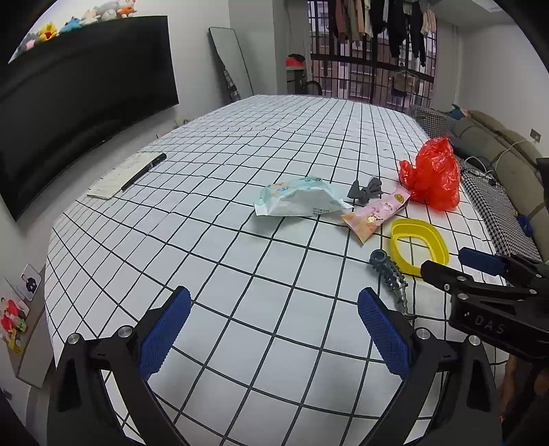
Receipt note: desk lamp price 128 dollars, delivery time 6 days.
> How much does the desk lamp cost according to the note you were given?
The desk lamp costs 128 dollars.
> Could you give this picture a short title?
Odds and ends on a grid-patterned table
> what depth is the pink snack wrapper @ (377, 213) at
21.9 cm
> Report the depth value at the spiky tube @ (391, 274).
16.9 cm
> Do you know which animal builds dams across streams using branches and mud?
Beavers build dams across streams with branches and mud.
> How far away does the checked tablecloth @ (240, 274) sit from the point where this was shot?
19.4 cm
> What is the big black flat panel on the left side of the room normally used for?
Watching shows and films
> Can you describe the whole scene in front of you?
I'm looking across a white table with a dark grid pattern in what seems to be a living room. A few items, including a red plastic bag, a yellow ring and a pink packet, are grouped towards the right side, with black grippers close to me. Around the table are a large screen, a sofa and a barred window with clothes hanging by it.
